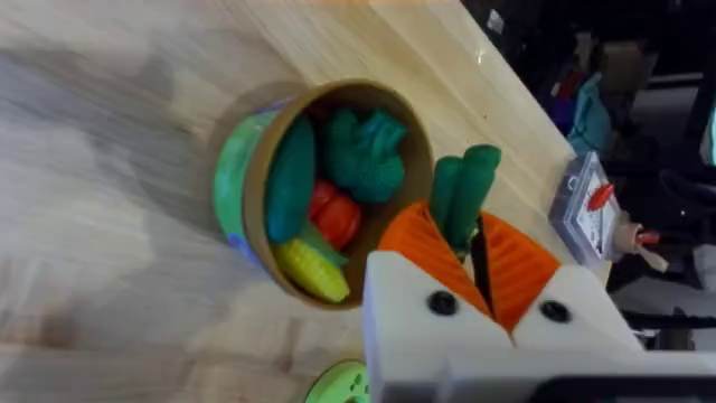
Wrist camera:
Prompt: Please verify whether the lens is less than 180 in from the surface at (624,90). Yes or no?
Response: Yes.

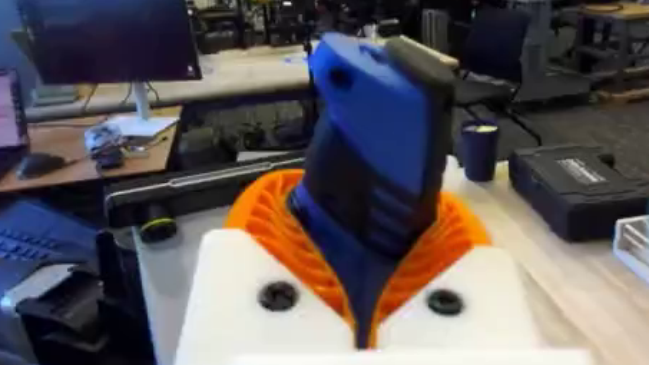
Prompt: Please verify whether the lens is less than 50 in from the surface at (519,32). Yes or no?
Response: No.

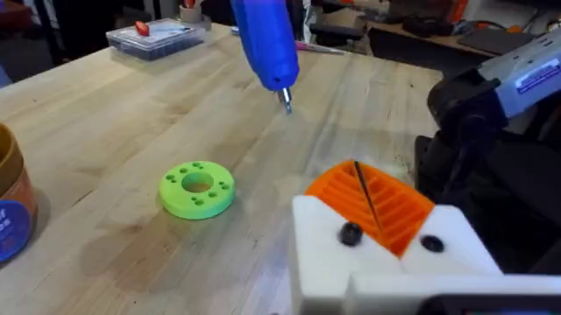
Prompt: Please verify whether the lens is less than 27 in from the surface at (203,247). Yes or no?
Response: Yes.

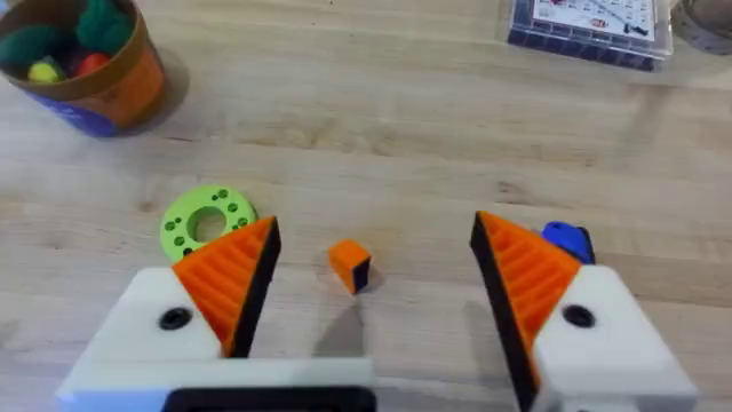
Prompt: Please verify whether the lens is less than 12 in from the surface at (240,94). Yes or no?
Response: No.

